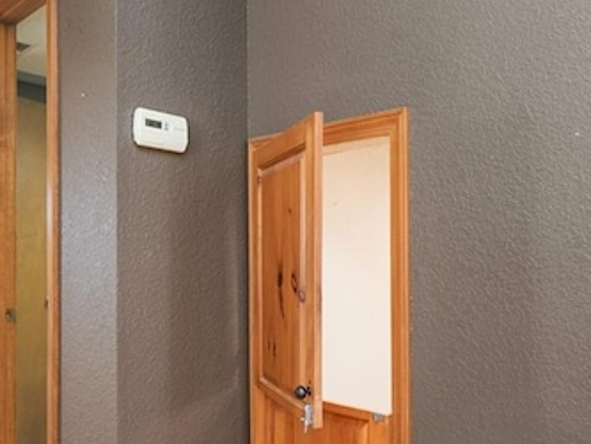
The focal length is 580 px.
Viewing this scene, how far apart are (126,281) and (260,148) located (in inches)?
24.7

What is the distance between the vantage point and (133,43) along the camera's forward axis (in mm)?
1821

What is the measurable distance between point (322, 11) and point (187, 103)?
53 centimetres

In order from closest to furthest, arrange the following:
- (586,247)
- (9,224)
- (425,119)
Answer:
(586,247) < (425,119) < (9,224)

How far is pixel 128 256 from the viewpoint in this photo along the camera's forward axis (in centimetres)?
176

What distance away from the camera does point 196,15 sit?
78.6 inches

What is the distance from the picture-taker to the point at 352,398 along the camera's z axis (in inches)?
109

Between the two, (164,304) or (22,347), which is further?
(22,347)

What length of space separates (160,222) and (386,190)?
3.86 ft

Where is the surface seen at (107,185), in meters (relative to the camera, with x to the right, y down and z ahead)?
(-0.55, -0.10, 1.79)

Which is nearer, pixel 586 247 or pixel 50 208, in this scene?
pixel 586 247

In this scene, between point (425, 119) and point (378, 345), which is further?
point (378, 345)

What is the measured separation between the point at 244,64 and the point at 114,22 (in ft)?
1.58

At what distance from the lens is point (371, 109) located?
1.76 m

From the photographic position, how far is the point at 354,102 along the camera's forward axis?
181 centimetres

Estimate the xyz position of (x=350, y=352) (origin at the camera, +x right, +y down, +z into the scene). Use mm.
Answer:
(273, 638, 2782)

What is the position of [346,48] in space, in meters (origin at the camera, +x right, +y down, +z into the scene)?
(0.17, -0.54, 1.84)

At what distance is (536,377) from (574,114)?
644 mm

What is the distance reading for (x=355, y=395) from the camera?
2746 mm

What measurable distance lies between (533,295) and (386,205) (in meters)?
1.31

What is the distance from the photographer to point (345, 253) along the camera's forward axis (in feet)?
9.24

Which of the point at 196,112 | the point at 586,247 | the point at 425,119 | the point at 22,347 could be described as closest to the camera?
the point at 586,247

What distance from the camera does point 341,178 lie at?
2.76 metres
